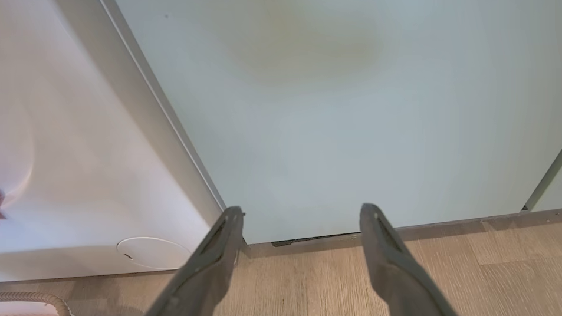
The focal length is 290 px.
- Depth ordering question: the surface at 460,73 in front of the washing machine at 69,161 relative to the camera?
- yes
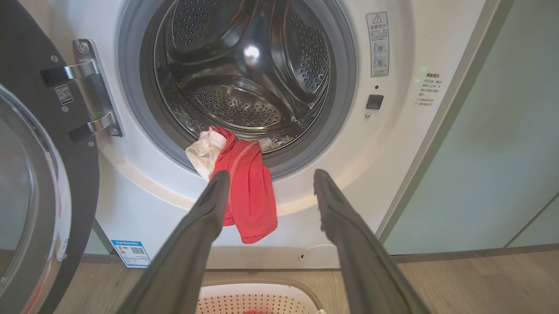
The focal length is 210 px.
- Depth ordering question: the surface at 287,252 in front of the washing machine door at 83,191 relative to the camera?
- no
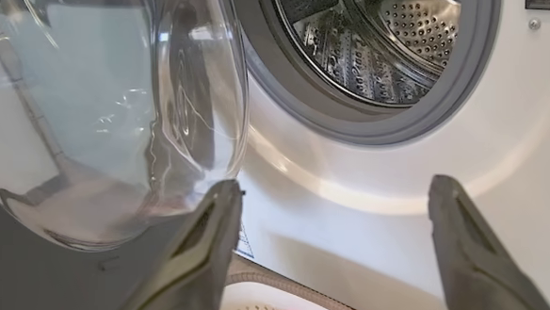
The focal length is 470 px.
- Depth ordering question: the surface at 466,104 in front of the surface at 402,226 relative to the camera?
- yes
